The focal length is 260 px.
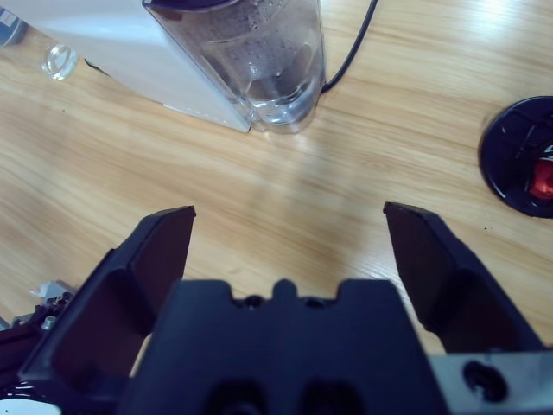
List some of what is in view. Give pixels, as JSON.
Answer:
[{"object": "cable", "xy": [352, 51]}]

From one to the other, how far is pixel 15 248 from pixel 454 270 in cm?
53.3

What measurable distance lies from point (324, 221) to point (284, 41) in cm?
16.0

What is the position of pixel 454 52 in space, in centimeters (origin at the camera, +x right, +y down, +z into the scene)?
(16.8, -16.4, 24.7)

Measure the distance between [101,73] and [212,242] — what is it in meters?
0.29

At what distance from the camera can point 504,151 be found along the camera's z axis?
0.22 metres

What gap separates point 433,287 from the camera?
0.269 ft

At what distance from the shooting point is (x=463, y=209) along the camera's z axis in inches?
9.30

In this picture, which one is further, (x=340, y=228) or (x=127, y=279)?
(x=340, y=228)

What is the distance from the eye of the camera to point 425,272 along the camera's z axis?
0.288ft

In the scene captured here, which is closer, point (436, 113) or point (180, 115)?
point (436, 113)

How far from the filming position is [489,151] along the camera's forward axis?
228 millimetres

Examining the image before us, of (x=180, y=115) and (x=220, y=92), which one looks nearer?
(x=220, y=92)

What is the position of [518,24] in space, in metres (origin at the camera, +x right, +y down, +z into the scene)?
(0.228, -0.189, 0.234)

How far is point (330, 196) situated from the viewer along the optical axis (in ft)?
0.87

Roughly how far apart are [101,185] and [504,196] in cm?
44.9

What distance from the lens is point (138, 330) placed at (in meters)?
0.08

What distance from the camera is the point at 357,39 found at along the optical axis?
0.27m
